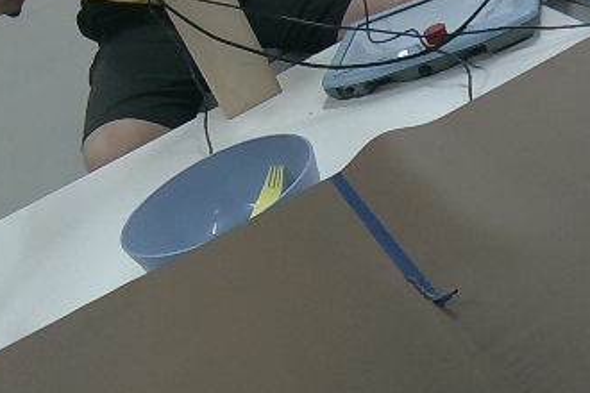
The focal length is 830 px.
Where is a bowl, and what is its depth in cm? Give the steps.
Position in the image: (206, 200)
Edge pixels: (122, 242), (310, 146)
Apparent size = sqrt((310 - 122)^2 + (242 - 146)^2) = 211 px
True size ≈ 19.5 cm
Depth = focal length * true size / apparent size = 830 * 19.5 / 211 = 76.7 cm
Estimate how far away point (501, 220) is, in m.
0.527
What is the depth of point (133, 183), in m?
1.173
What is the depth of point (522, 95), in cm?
65.6
